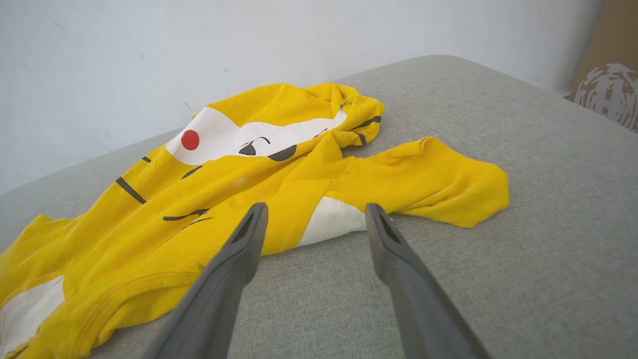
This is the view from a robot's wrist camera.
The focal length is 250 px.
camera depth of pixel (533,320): 126 millimetres.
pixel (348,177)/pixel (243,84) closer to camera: Pixel (348,177).
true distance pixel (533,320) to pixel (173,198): 281 millimetres.
